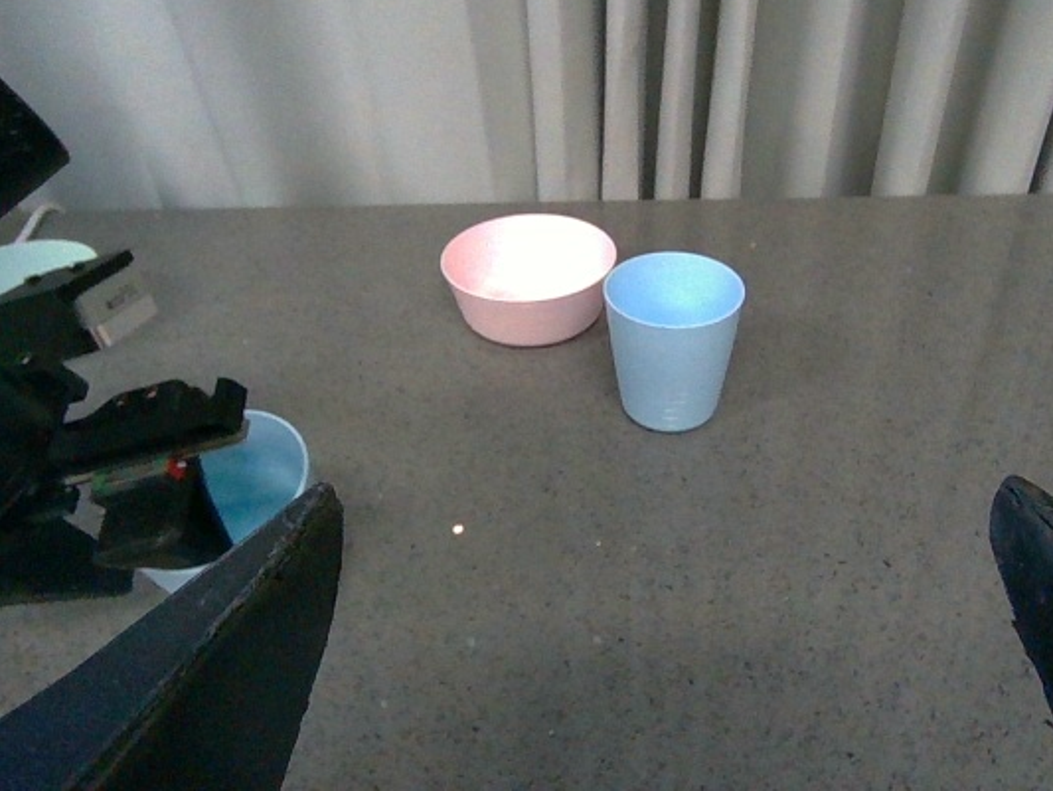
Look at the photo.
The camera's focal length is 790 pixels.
Operator: Can u tell how long the blue cup at [674, 301] is
In mm, please.
Robot: about 104 mm
Operator: how wide the blue cup at [674, 301] is in mm?
Robot: about 65 mm
Operator: Please report the distance between the lens and the blue cup at [674, 301]. In mm, please.
Robot: about 472 mm
